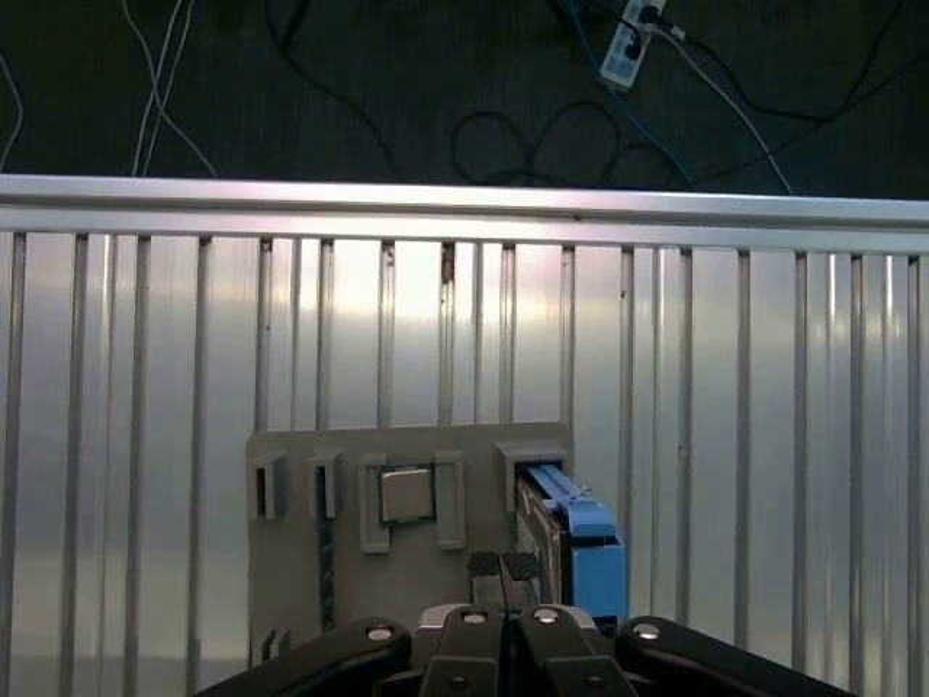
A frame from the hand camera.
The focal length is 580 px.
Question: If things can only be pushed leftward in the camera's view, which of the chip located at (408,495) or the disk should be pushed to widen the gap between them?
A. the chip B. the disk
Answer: A.

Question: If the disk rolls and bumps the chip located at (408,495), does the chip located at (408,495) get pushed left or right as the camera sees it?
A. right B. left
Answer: B.

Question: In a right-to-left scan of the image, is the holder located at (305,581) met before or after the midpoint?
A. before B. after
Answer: B.

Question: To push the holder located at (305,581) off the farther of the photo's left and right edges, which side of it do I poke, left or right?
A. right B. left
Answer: B.

